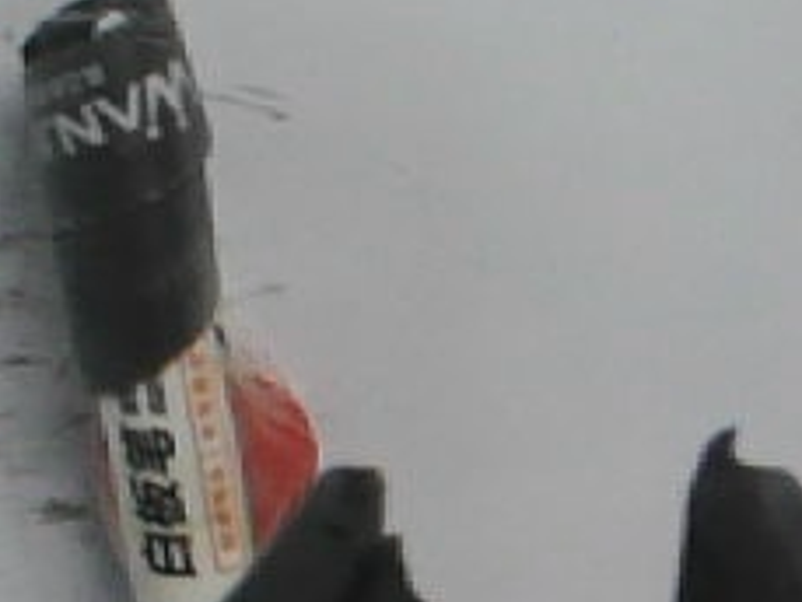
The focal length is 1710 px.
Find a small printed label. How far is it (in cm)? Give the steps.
Location: (173, 432)
Opposite edges: (109, 497), (244, 477)
Span in the image = √((244 − 109)² + (497 − 477)²) = 136 px
Real span ≈ 1.7 cm
Distance from the camera = focal length × real span ÷ span in the image = 1710 × 1.7 ÷ 136 = 21.4 cm
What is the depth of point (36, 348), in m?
0.23
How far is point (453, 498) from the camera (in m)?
0.25
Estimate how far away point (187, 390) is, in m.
0.21
